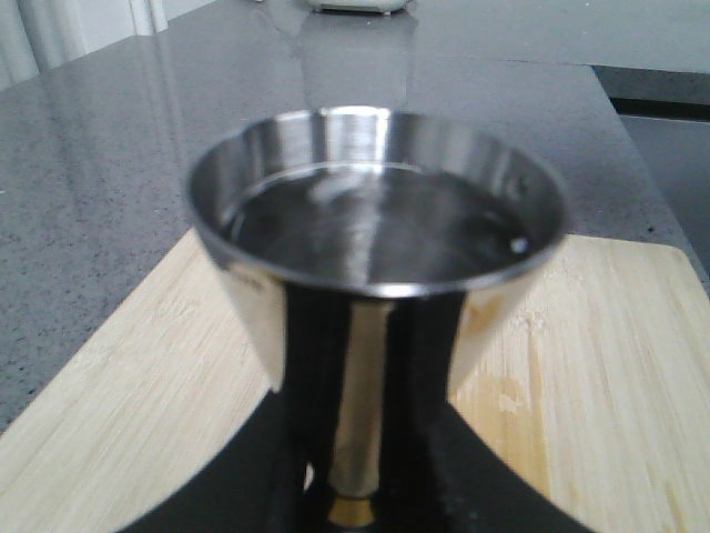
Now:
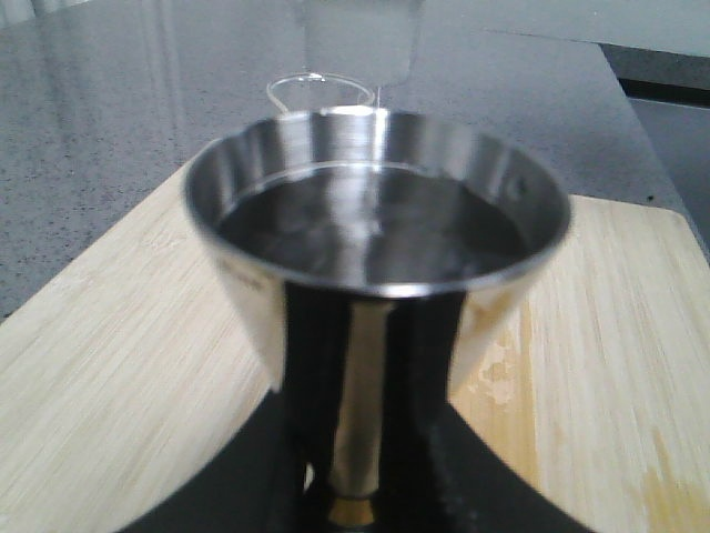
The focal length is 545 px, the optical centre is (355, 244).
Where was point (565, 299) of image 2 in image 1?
[571, 347]
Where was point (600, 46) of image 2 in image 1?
[592, 67]
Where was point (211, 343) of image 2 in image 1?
[230, 416]
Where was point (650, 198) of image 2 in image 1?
[650, 229]
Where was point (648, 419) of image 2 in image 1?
[659, 472]
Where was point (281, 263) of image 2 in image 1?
moved
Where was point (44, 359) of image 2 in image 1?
[71, 442]
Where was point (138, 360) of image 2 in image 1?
[161, 438]
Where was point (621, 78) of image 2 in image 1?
[613, 97]
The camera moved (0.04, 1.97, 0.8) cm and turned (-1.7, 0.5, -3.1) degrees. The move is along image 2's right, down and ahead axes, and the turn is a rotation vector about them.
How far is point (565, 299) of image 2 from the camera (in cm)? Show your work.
Match in image 1: (571, 347)
Lens distortion: small
Without the rotation = (571, 347) rotated by (1.7, -0.5, 3.1) degrees = (559, 341)
Parallax in y = 341 - 299 = 42 px
Pixels from centre = 341 - 244 = 97 px
Depth = (focal length × move down - pixels from centre × move ahead) / parallax = (545 × 1.97 - 97 × 0.8) / 42 = (1073.65 - 77.6) / 42 = 996.05 / 42 = 23.7 cm
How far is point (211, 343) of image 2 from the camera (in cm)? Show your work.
Match in image 1: (230, 416)
Lens distortion: small
Without the rotation = (230, 416) rotated by (1.7, -0.5, 3.1) degrees = (217, 392)
Parallax in y = 392 - 343 = 49 px
Pixels from centre = 392 - 244 = 148 px
Depth = (focal length × move down - pixels from centre × move ahead) / parallax = (545 × 1.97 - 148 × 0.8) / 49 = (1073.65 - 118.4) / 49 = 955.25 / 49 = 19.5 cm
